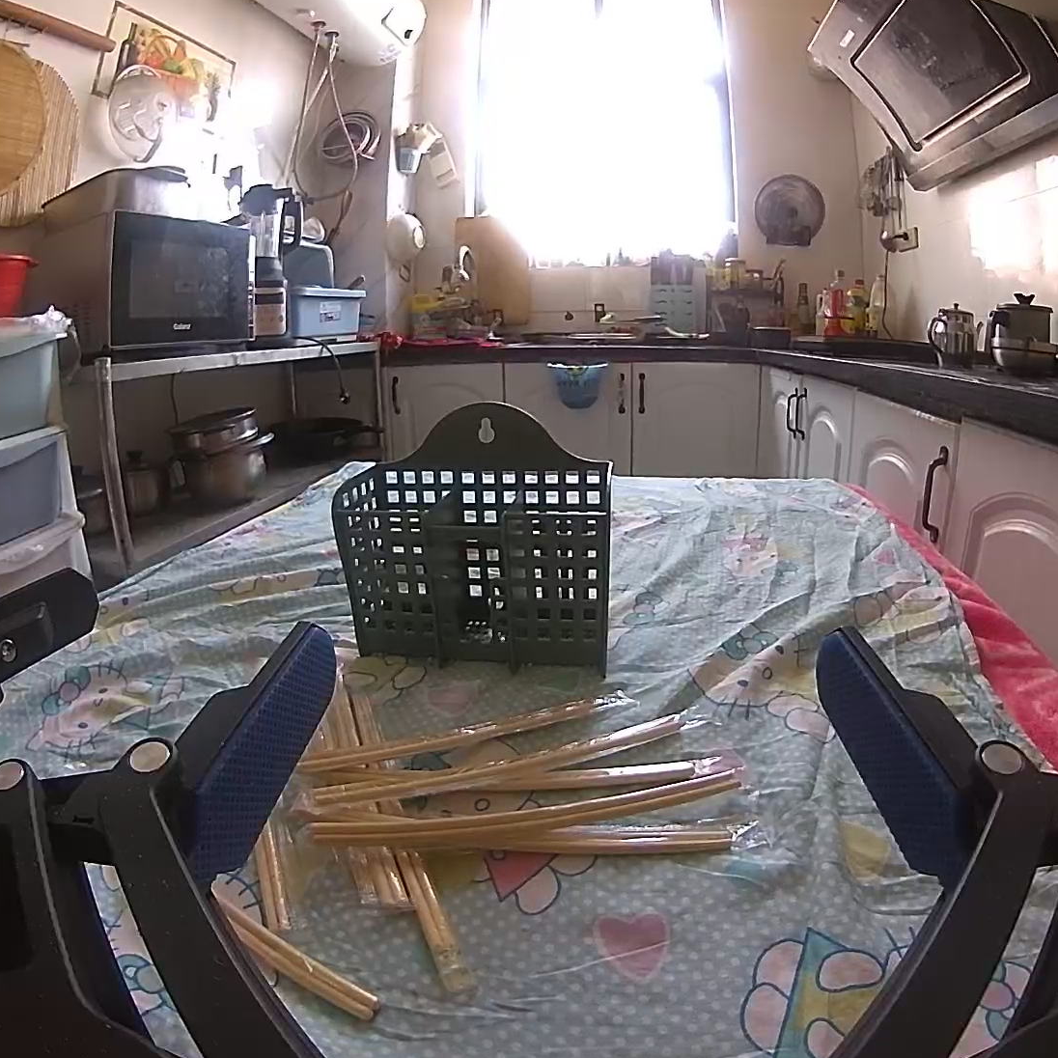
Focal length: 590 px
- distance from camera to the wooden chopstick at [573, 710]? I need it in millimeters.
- Depth: 318 mm.
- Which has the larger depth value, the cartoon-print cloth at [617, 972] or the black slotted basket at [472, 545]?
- It would be the black slotted basket.
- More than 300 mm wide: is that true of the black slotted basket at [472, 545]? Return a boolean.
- False
